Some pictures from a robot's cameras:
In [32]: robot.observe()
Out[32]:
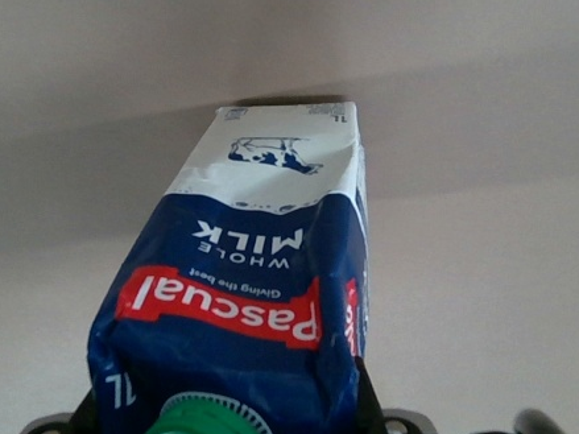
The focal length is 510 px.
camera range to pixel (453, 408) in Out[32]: 461 millimetres
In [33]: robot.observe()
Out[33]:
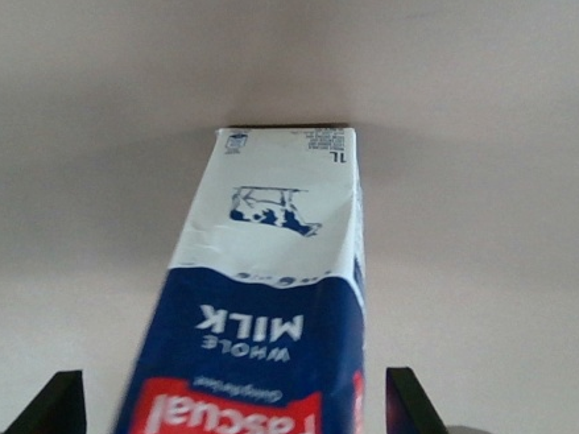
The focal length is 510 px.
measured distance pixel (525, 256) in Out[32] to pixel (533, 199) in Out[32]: 48 millimetres
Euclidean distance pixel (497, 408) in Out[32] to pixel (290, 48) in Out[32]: 370 millimetres
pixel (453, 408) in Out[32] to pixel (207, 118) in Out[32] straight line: 341 millimetres
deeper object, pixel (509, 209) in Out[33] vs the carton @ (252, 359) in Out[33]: pixel (509, 209) in Out[33]
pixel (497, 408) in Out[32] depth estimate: 459 millimetres
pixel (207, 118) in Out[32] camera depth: 287 millimetres
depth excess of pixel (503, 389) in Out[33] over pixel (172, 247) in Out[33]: 63 millimetres
